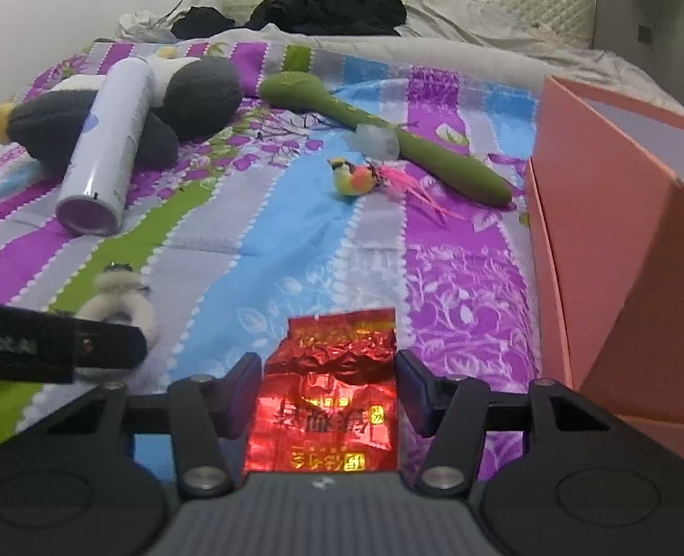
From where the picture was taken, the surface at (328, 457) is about 121 mm away.
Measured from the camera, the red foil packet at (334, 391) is 141 mm away.
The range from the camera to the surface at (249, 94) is 629 mm.
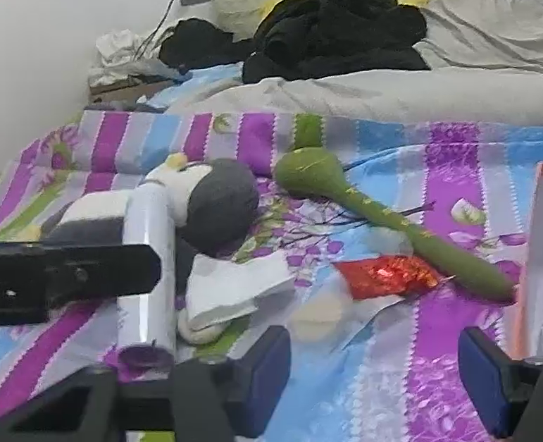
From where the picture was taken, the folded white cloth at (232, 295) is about 546 mm away.
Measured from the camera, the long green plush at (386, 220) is 608 mm away.
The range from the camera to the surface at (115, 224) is 598 mm.
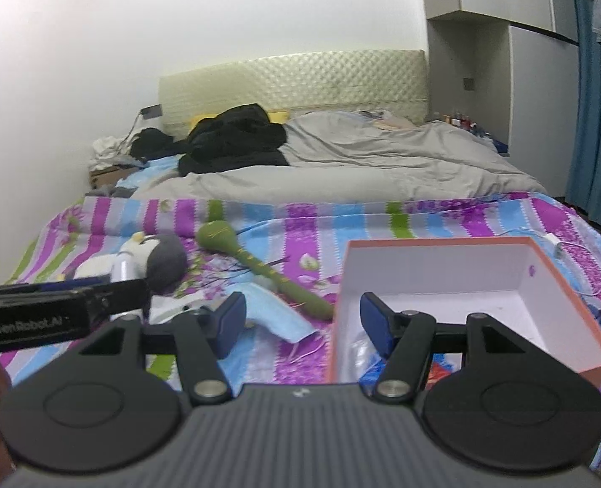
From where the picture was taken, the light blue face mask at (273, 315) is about 498 mm away.
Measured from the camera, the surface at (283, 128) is 1227 mm away.
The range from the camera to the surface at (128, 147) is 1797 mm.
